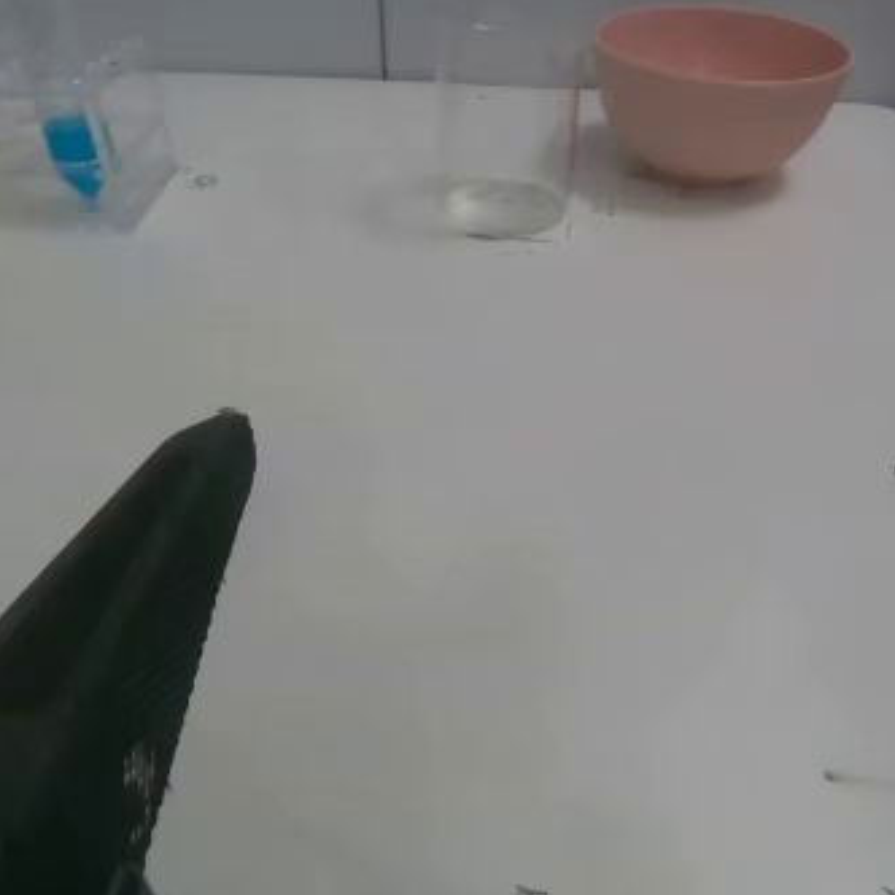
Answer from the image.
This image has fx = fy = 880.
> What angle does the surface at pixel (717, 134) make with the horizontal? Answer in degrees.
70 deg
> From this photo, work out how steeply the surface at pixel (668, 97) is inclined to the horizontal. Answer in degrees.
73 deg
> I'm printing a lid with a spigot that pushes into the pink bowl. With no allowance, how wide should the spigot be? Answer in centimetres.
13.9 cm
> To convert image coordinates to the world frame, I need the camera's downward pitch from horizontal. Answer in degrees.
40 deg
